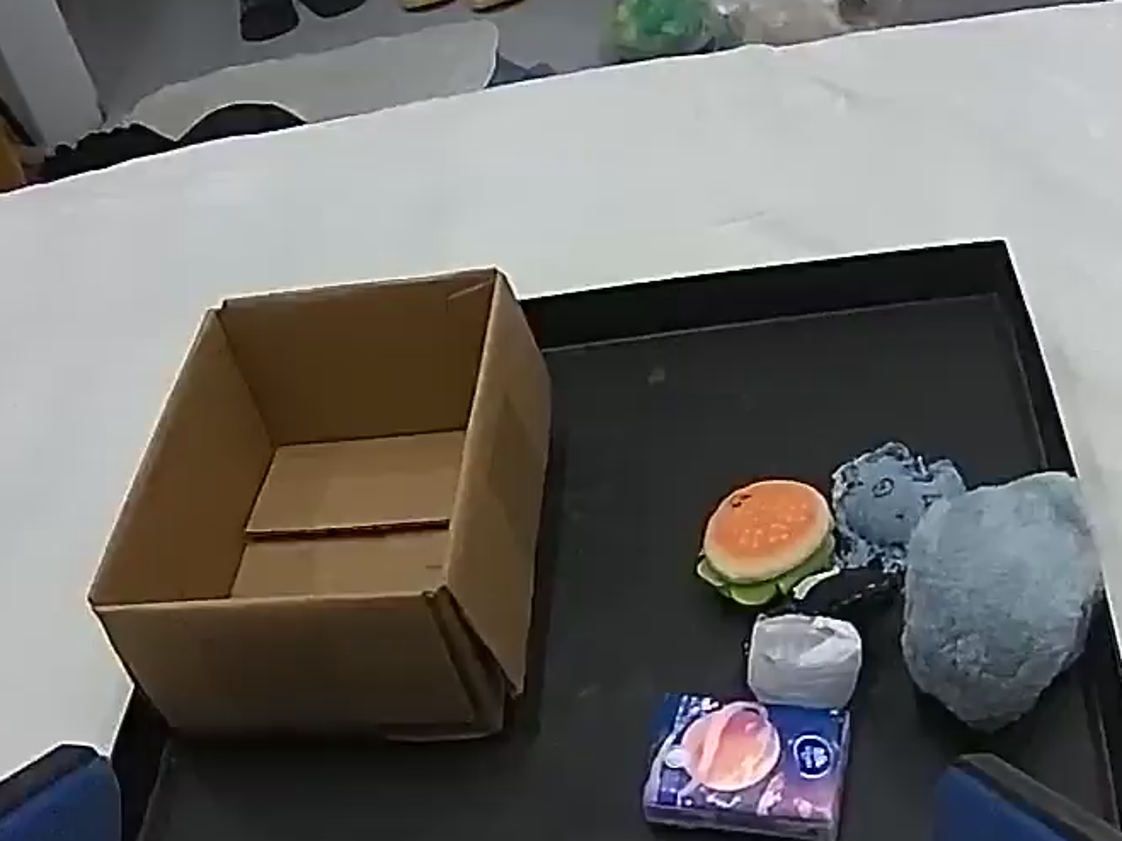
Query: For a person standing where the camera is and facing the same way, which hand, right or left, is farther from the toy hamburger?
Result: left
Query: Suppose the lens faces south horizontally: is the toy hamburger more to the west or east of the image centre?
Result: west
